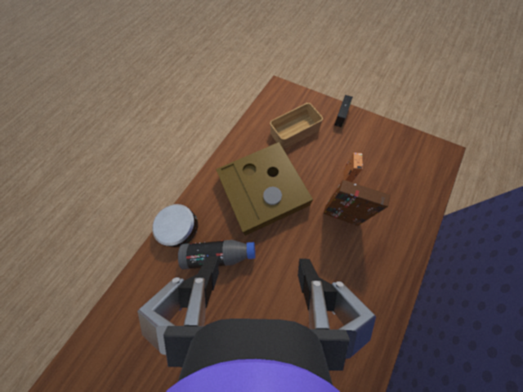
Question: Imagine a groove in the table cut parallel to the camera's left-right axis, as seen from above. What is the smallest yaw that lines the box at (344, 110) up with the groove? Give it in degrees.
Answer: Roughly 67 degrees

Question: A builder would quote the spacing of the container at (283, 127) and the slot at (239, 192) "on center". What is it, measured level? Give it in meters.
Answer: Roughly 0.220 m

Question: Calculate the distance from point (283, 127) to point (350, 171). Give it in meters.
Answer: Roughly 0.202 m

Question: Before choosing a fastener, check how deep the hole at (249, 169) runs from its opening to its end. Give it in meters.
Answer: Roughly 0.010 m

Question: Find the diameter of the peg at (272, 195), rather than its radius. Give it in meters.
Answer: Roughly 0.036 m

